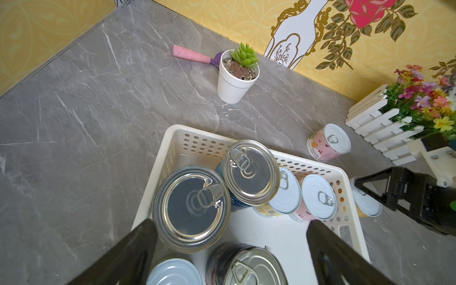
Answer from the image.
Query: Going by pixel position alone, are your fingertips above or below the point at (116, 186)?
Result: In the camera image, the fingertips are below the point at (116, 186).
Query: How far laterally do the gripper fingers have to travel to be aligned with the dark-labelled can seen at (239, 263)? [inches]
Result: 0.4 in right.
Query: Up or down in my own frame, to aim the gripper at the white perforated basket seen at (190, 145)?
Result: In gripper coordinates, pointing straight at the white perforated basket seen at (190, 145) requires the gripper to move down.
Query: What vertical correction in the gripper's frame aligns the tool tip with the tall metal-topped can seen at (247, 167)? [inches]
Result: The TCP, moving up or down in the gripper frame to center on the tall metal-topped can seen at (247, 167), needs to go 1.8 in down.
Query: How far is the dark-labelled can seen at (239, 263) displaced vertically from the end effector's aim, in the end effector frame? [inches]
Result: I'd say 3.9 in down.
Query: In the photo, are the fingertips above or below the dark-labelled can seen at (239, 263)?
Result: The fingertips appear above the dark-labelled can seen at (239, 263) in the photo.
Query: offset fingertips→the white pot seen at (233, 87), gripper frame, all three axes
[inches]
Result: You'd move 0.4 in right, 0.9 in up and 11.7 in forward.
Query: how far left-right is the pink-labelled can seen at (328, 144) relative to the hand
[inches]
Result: From here, 9.1 in right.
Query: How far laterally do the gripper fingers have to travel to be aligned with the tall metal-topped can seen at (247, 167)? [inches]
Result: 1.0 in right or so.
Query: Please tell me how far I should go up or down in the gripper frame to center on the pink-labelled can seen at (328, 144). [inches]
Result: The up/down move of the end effector in its own frame that lines it up with the pink-labelled can seen at (328, 144) is 3.5 in down.
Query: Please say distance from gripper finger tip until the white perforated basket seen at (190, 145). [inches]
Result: 7.9 in in a straight line.
